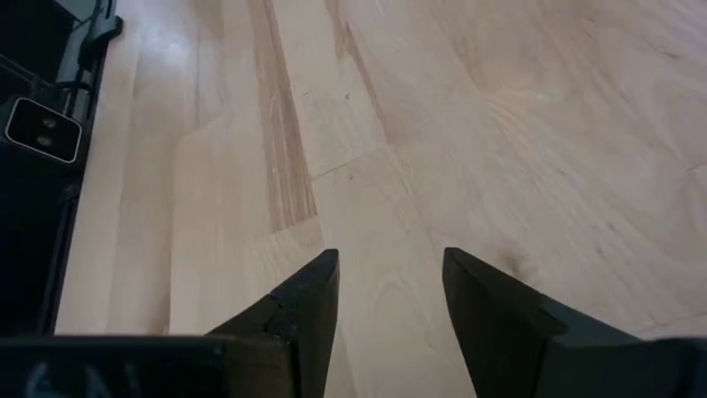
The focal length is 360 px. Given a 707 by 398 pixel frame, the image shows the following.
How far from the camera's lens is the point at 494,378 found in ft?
0.245

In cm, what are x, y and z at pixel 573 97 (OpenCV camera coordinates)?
(9.2, -4.3, 14.9)

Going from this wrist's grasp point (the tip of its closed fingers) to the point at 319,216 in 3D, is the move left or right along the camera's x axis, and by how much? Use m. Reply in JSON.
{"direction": "left", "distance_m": 0.027}

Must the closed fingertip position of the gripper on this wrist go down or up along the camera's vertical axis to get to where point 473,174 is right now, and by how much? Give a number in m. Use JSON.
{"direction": "up", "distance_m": 0.030}

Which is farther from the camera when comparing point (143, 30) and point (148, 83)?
point (143, 30)

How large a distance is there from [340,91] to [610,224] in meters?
0.143

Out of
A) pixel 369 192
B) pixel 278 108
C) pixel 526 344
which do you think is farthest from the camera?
pixel 278 108

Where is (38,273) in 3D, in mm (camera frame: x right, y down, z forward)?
(-216, 50, 242)

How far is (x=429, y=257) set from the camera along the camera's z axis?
0.478ft

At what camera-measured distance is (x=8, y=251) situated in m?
0.263

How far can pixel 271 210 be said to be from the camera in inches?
7.36

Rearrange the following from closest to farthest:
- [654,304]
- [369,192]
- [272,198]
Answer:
[654,304], [369,192], [272,198]

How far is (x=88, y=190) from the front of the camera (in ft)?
0.854

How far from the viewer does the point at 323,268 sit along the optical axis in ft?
0.292

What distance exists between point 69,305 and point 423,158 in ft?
0.754

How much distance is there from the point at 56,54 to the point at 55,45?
6.2 centimetres

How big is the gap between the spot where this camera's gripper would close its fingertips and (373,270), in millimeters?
44

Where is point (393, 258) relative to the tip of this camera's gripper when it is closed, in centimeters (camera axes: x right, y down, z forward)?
(0.6, 0.6, 4.2)

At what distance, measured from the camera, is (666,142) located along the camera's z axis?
0.129m

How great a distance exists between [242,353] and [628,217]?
0.139m

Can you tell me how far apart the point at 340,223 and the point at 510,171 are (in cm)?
7.7

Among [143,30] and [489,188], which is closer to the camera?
[489,188]

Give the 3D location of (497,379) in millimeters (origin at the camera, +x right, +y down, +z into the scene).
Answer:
(29, 37, 73)

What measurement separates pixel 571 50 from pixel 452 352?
139 mm

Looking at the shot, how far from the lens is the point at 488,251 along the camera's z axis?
0.452 feet

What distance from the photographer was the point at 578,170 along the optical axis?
13.7 centimetres

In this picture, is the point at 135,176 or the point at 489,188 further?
the point at 135,176
